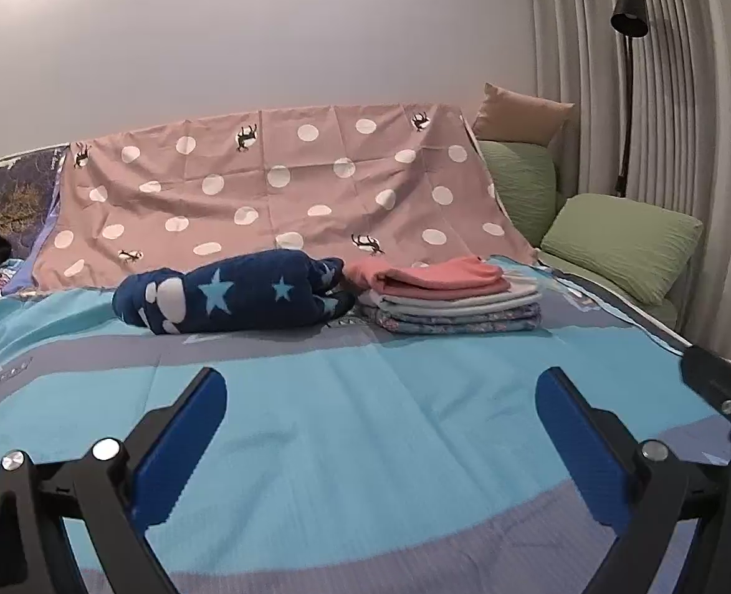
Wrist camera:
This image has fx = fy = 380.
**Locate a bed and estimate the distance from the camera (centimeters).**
x=379, y=489, 23.6 cm

